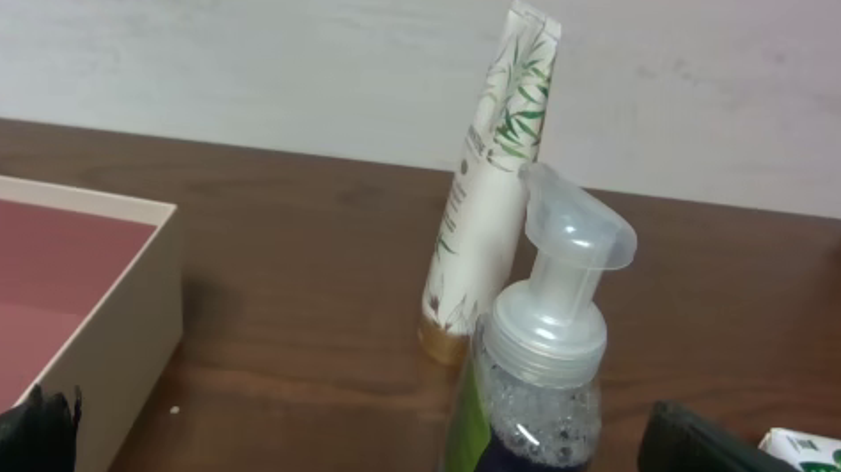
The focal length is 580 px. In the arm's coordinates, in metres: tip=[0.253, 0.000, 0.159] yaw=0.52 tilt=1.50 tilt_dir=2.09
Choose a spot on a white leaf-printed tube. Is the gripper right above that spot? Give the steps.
White leaf-printed tube: at (492, 165)
Where the gripper would land: below the image
Gap right in the image ≈ 0.071 m
Gap up in the image ≈ 0.206 m
Image right, in the arm's axes = (cos(yaw), sin(yaw)) = (cos(0.52), sin(0.52)) = (0.868, 0.497)
Image up, in the arm's axes = (-sin(yaw), cos(yaw)) = (-0.497, 0.868)
Move = gap right × image right + gap up × image up = 0.071 × (0.868, 0.497) + 0.206 × (-0.497, 0.868) = (-0.041, 0.214) m
Target = tip + move = (0.253, 0.000) + (-0.041, 0.214) = (0.212, 0.214) m
Length of the move = √((-0.041)² + 0.214²) = 0.218 m
Lined up (within 0.02 m)? 0.218 ≥ 0.02, so no
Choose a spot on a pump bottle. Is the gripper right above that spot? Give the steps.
Pump bottle: at (529, 396)
Where the gripper would land: below the image
Gap right in the image ≈ 0.062 m
Gap up in the image ≈ 0.076 m
Image right, in the arm's axes = (cos(yaw), sin(yaw)) = (cos(0.52), sin(0.52)) = (0.868, 0.497)
Image up, in the arm's axes = (-sin(yaw), cos(yaw)) = (-0.497, 0.868)
Move = gap right × image right + gap up × image up = 0.062 × (0.868, 0.497) + 0.076 × (-0.497, 0.868) = (0.016, 0.097) m
Target = tip + move = (0.253, 0.000) + (0.016, 0.097) = (0.269, 0.097) m
Length of the move = √(0.016² + 0.097²) = 0.098 m
Lined up (within 0.02 m)? 0.098 ≥ 0.02, so no
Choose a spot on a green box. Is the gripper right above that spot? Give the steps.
Green box: at (840, 467)
Where the gripper would land: below the image
Gap right in the image ≈ 0.249 m
Gap up in the image ≈ 0.127 m
Image right, in the arm's axes = (cos(yaw), sin(yaw)) = (cos(0.52), sin(0.52)) = (0.868, 0.497)
Image up, in the arm's axes = (-sin(yaw), cos(yaw)) = (-0.497, 0.868)
Move = gap right × image right + gap up × image up = 0.249 × (0.868, 0.497) + 0.127 × (-0.497, 0.868) = (0.153, 0.234) m
Target = tip + move = (0.253, 0.000) + (0.153, 0.234) = (0.406, 0.234) m
Length of the move = √(0.153² + 0.234²) = 0.280 m
Lined up (within 0.02 m)? 0.280 ≥ 0.02, so no
